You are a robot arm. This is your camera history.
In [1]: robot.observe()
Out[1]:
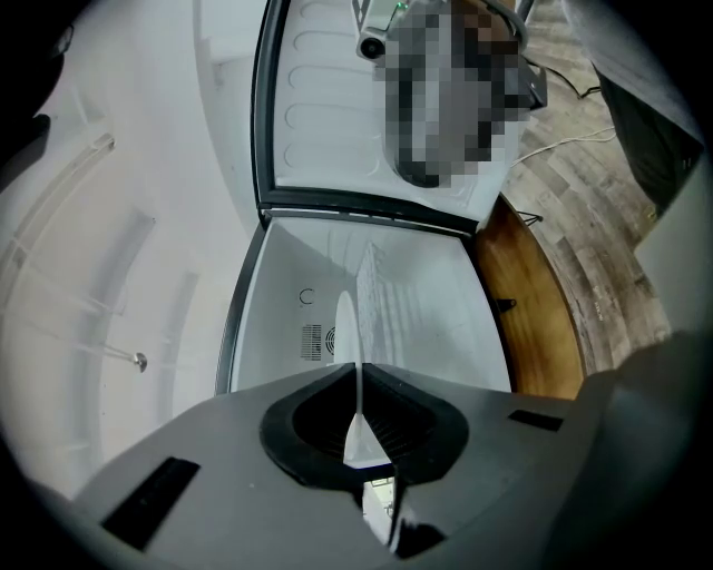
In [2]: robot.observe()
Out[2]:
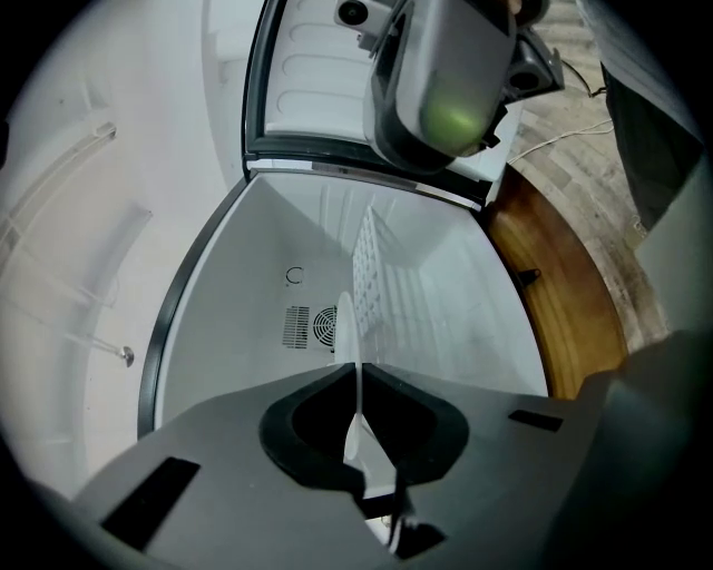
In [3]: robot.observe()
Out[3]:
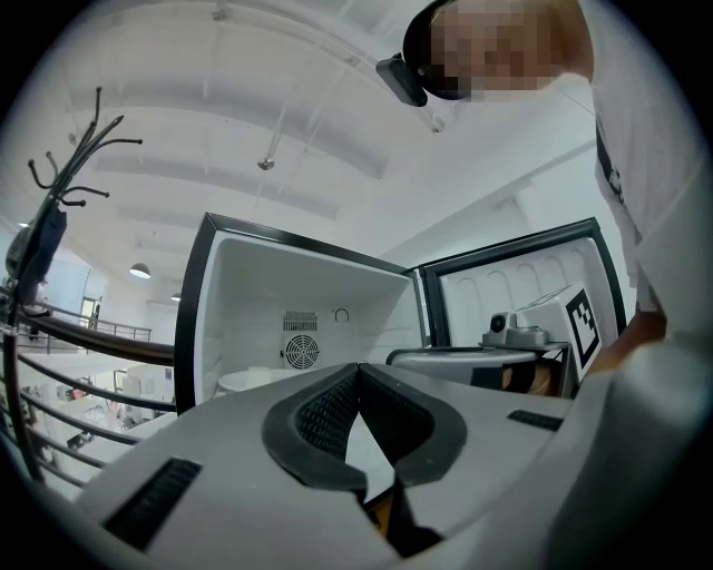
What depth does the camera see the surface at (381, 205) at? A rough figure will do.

Looking through the camera, the surface at (381, 205) is about 330 centimetres away.

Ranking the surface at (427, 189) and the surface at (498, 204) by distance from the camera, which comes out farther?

Between the surface at (498, 204) and the surface at (427, 189), the one that lies farther from the camera is the surface at (427, 189).

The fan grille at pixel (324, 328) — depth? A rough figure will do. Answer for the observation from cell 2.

Seen from the camera, the fan grille at pixel (324, 328) lies at a depth of 34 centimetres.

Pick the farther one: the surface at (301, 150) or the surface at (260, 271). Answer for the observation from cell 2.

In terms of distance to the camera, between the surface at (301, 150) and the surface at (260, 271) the larger belongs to the surface at (260, 271).

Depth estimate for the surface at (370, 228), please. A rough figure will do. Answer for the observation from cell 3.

From where the picture was taken, the surface at (370, 228) is about 347 centimetres away.

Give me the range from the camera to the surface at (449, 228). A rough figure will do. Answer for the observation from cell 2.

Along the camera's viewing axis, the surface at (449, 228) is 39 centimetres out.

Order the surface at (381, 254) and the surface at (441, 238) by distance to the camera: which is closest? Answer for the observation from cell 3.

Of the surface at (441, 238) and the surface at (381, 254), the one nearer the lens is the surface at (441, 238).

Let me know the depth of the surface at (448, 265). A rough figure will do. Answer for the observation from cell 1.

The distance between the lens and the surface at (448, 265) is 45 centimetres.

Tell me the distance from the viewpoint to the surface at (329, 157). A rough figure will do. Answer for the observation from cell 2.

Relative to the camera, the surface at (329, 157) sits at a depth of 24 centimetres.

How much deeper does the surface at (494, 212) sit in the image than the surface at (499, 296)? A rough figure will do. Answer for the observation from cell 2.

Taking the surface at (499, 296) as the reference, the surface at (494, 212) is farther away by 7 centimetres.

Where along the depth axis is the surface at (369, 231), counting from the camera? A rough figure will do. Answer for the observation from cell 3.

From the lens, the surface at (369, 231) is about 349 centimetres away.

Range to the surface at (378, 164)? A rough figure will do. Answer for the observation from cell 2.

Along the camera's viewing axis, the surface at (378, 164) is 27 centimetres out.

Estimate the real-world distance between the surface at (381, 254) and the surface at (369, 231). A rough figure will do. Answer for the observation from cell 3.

The estimated distance from the surface at (369, 231) to the surface at (381, 254) is 66 centimetres.

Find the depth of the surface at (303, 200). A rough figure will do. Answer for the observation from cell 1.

The depth at the surface at (303, 200) is 29 centimetres.

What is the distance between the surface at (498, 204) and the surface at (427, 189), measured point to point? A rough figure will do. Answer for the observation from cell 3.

Straight-line distance, the surface at (498, 204) to the surface at (427, 189): 120 centimetres.

